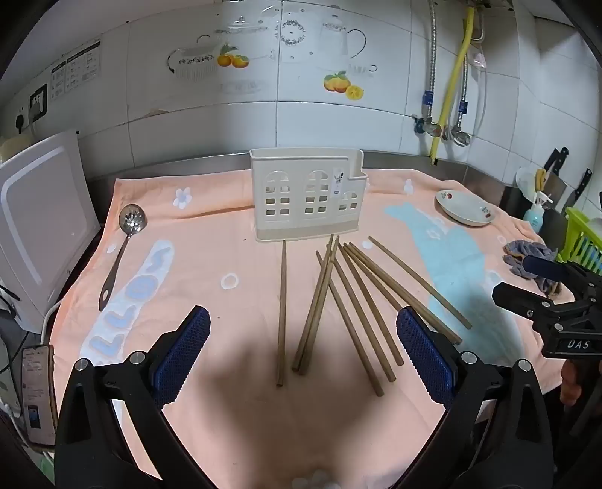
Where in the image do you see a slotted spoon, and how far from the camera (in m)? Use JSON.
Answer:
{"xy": [124, 240], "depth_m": 0.359}

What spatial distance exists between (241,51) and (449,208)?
24.55 inches

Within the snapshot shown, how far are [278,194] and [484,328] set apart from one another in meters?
0.366

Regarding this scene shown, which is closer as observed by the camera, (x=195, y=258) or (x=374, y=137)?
(x=195, y=258)

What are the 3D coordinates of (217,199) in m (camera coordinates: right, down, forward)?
(-0.177, -0.089, 0.448)

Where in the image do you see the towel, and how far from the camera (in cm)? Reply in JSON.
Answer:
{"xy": [211, 263], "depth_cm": 33.0}

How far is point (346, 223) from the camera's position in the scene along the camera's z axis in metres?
0.411

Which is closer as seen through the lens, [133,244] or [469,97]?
[133,244]

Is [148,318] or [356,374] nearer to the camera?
[356,374]

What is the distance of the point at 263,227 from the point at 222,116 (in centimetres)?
25.6

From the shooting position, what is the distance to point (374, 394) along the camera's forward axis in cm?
18.2

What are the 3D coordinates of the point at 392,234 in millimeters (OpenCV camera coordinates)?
(173, -18, 427)

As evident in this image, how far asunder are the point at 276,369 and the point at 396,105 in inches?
23.71

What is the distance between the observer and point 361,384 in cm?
19.3

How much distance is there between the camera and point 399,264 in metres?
0.351

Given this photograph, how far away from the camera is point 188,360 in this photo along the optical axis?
7.8cm

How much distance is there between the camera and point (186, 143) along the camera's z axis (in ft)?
1.349

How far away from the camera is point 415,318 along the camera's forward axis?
91mm

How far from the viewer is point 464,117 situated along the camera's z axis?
20.48 inches

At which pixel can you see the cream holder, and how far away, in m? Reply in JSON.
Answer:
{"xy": [307, 196], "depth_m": 0.353}

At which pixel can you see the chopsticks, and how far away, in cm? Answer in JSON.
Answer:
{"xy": [343, 312], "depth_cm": 26.8}
